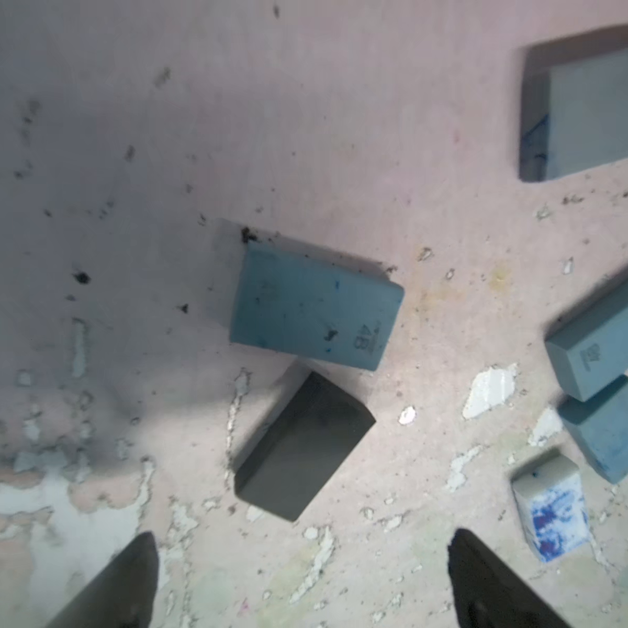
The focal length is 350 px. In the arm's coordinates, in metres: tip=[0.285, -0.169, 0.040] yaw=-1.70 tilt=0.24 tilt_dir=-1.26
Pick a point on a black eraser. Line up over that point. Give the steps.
Black eraser: pixel (301, 445)
Going straight down, the gripper lands at: (291, 489)
Error right in the picture: about 0.003 m
Error up in the picture: about 0.015 m
Picture right, in the arm's axes = (cos(yaw), sin(yaw)) = (cos(-1.70), sin(-1.70)) = (-0.129, -0.992)
Picture up, in the arm's axes = (-sin(yaw), cos(yaw)) = (0.992, -0.129)
Move = error right * picture right + error up * picture up = 0.003 * (-0.129, -0.992) + 0.015 * (0.992, -0.129) = (0.014, -0.005) m
Goal = tip + move = (0.285, -0.169) + (0.014, -0.005) = (0.299, -0.174) m
Length of the move = sqrt(0.014^2 + (-0.005)^2) = 0.015 m
Lined up already (within 0.02 m)? 0.015 < 0.02, so yes
